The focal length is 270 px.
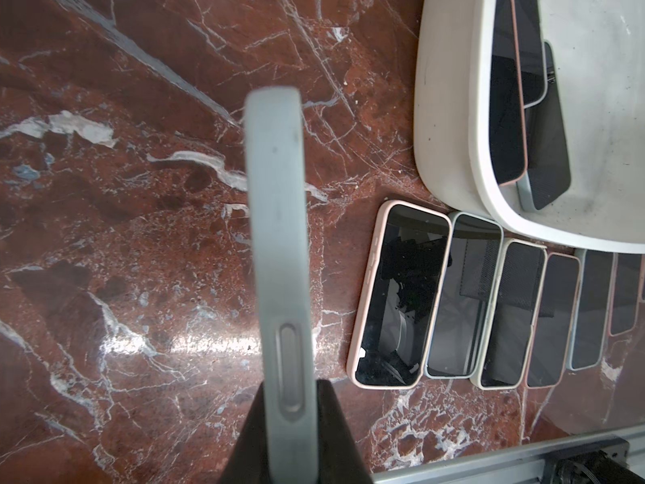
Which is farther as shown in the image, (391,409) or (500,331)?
(500,331)

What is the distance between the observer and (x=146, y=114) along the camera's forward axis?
15.5 centimetres

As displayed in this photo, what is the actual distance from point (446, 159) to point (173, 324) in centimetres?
21.3

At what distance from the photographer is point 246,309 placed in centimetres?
19.4

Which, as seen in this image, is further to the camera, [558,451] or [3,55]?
[558,451]

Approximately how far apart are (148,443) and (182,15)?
0.261 meters

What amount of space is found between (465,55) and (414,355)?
217 mm

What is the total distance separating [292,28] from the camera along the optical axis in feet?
0.619

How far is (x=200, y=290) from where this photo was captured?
178 mm

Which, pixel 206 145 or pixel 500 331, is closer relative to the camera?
pixel 206 145

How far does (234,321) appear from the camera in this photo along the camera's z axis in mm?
191

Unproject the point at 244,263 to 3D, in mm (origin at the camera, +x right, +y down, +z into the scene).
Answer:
(-57, 14, 190)

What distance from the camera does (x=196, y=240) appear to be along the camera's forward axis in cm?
17.4

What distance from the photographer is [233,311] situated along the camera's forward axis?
0.622ft

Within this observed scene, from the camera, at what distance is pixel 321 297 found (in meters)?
0.220

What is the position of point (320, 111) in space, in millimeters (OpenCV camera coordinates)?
(-3, -91, 204)

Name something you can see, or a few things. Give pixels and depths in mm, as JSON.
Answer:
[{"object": "phone", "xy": [278, 234], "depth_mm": 48}]

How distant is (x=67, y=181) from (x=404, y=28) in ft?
0.864
